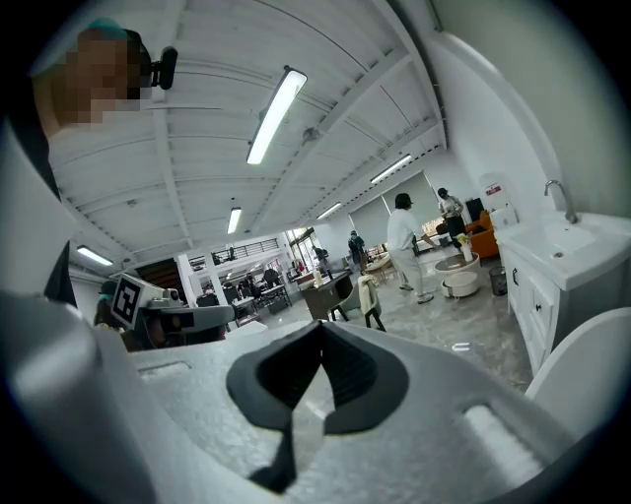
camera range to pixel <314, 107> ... 1.5 m.
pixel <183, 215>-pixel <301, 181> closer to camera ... Pixel <183, 215>.
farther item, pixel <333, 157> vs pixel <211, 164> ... Pixel <333, 157>.
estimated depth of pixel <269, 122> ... 1.2 m.
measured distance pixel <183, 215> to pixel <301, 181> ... 2.5 m.
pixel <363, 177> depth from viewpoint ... 3.9 m.
